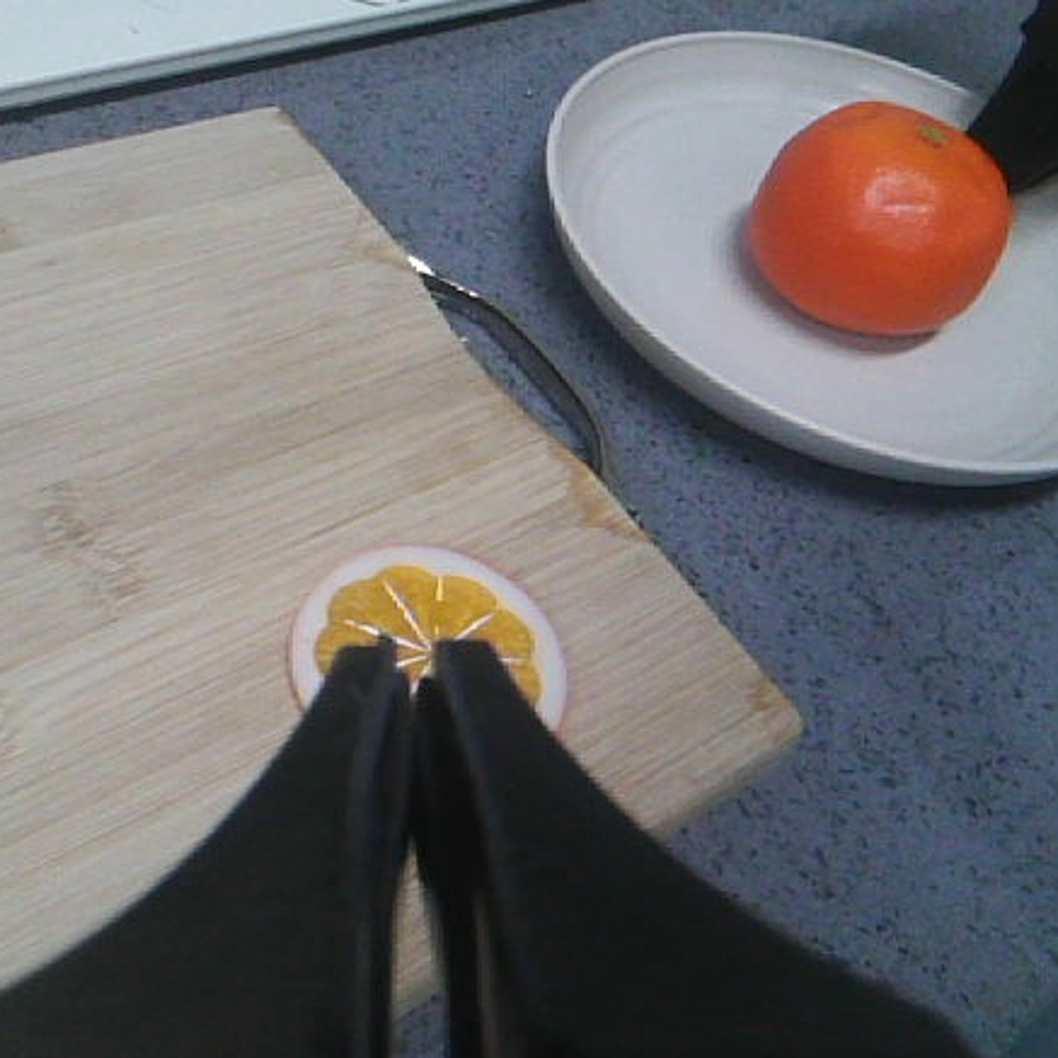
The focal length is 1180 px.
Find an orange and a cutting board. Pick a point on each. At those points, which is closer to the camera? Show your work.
Orange: pixel (882, 214), depth ≈ 32.9 cm
Cutting board: pixel (10, 444), depth ≈ 27.2 cm
Depths: 27.2 < 32.9
Closer to the camera: cutting board
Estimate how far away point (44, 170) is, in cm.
33.5
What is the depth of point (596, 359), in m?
0.35
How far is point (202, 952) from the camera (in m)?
0.07
